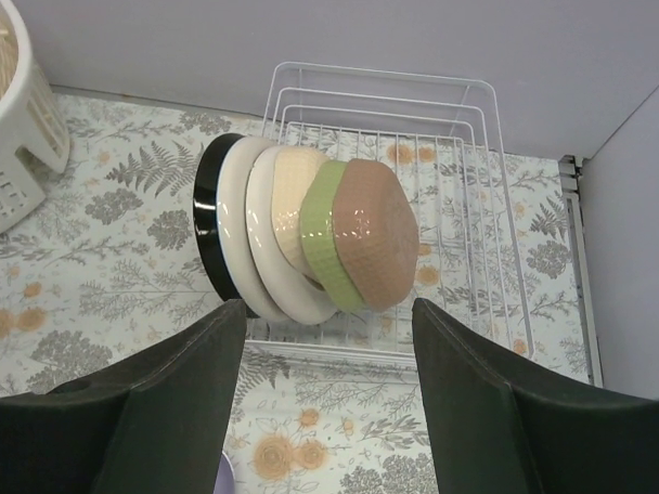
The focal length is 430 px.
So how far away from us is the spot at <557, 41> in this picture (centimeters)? 51.8 cm
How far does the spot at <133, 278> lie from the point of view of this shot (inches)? 21.2 in
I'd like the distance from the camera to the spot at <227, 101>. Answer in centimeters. 66.9 cm
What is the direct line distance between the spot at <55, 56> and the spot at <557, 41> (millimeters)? 700 mm
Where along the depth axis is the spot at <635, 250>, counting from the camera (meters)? 0.534 m
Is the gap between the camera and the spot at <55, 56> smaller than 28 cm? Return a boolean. false
